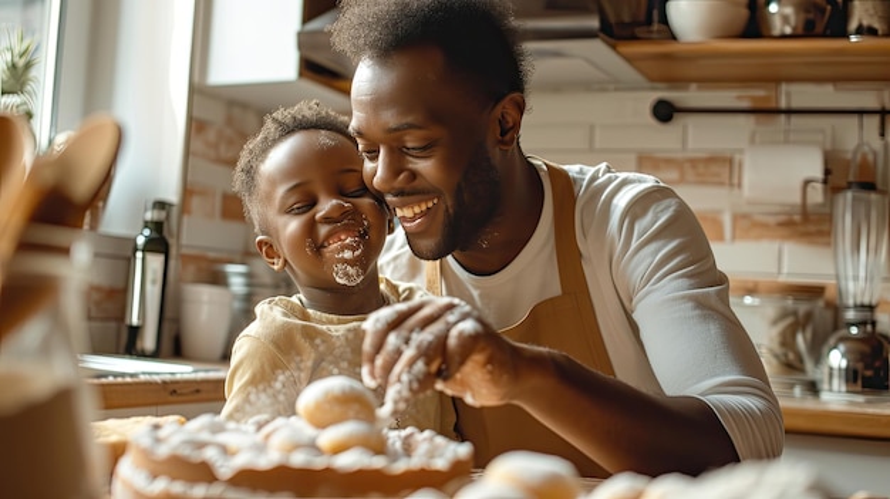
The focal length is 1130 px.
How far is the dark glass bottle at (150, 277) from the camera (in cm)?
250.4
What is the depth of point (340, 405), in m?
0.75
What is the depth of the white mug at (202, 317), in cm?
262.5
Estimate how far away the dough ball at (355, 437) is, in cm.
69.7
